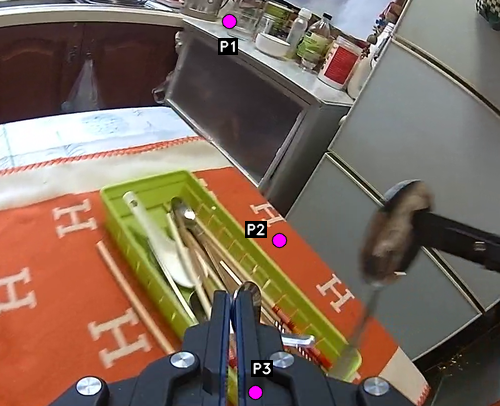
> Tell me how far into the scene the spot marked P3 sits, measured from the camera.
6.9 centimeters.
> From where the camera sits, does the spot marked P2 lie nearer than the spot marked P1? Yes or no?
Yes.
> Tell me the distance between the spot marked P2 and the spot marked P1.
86.0 centimeters.
